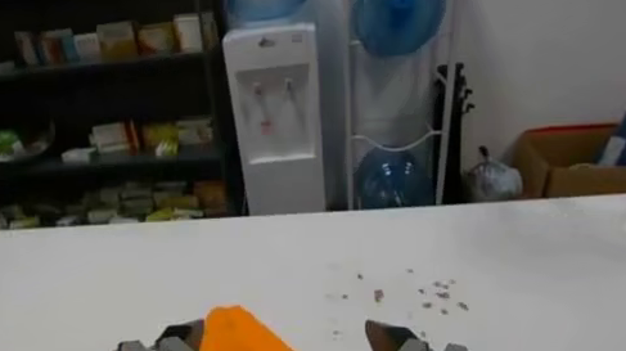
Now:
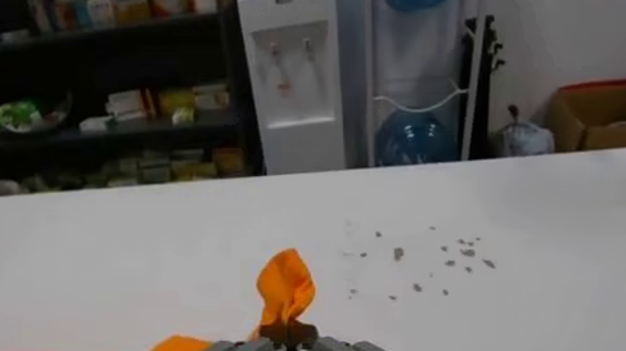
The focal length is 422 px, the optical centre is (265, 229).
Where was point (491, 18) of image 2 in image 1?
[461, 66]
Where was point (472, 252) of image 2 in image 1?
[447, 295]
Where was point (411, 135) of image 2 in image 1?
[389, 173]
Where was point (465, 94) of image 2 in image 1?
[439, 135]
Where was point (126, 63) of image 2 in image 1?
[111, 97]
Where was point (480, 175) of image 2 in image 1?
[454, 221]
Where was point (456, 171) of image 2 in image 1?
[433, 216]
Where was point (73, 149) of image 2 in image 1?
[54, 179]
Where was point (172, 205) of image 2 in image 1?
[159, 243]
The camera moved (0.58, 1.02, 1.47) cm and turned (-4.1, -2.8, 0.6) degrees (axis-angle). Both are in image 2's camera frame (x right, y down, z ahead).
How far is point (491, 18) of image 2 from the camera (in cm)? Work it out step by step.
In image 1: (461, 66)
Lens distortion: small
Corrected for the turn = (461, 66) rotated by (4.1, 2.8, -0.6) degrees = (491, 23)
Disparity in y = 23 - 18 = 5 px, too small to triangulate
Depth ~ 146.3 cm
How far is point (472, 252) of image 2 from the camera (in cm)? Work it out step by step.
In image 1: (447, 295)
Lens distortion: small
Corrected for the turn = (447, 295) rotated by (4.1, 2.8, -0.6) degrees = (471, 263)
Disparity in y = 263 - 252 = 11 px
Pixels from centre = 263 - 229 = 34 px
Depth = (focal length * move down - pixels from centre * move ahead) / disparity = (422 * 1.02 - 34 * 1.47) / 11 = (430.44 - 49.98) / 11 = 380.46 / 11 = 34.6 cm
